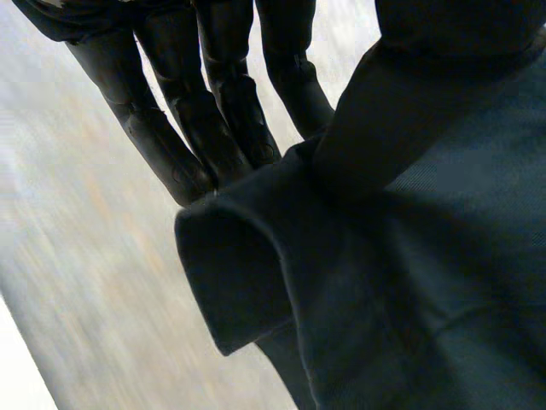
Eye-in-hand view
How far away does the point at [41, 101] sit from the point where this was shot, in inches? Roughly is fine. Roughly 26 in
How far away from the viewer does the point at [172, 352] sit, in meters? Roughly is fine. Roughly 0.67 m
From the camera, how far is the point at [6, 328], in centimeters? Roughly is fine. Roughly 59 cm
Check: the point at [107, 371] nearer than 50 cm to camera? No
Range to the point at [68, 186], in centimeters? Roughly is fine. Roughly 66 cm
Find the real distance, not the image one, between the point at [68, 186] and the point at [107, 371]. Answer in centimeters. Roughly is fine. Roughly 37 cm
